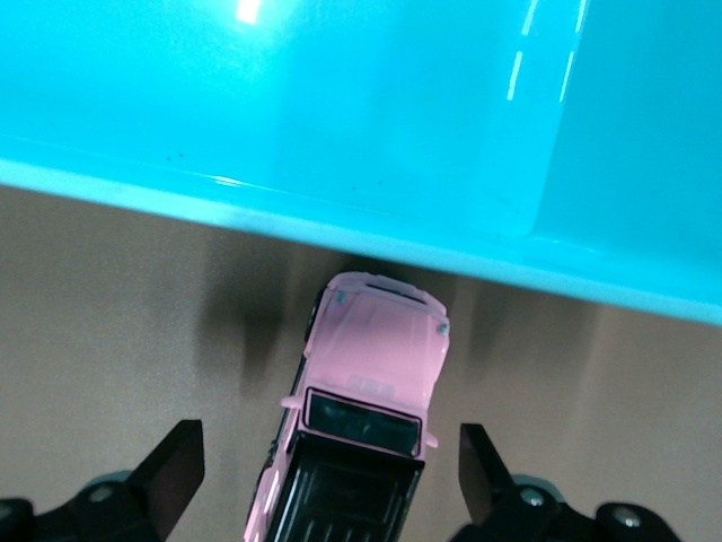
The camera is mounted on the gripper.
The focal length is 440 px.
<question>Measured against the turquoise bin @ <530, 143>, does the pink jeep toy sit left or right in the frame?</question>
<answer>left</answer>
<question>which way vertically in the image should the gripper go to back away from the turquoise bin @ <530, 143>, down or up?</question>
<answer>down</answer>
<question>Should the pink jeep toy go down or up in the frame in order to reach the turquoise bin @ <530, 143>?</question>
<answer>up</answer>
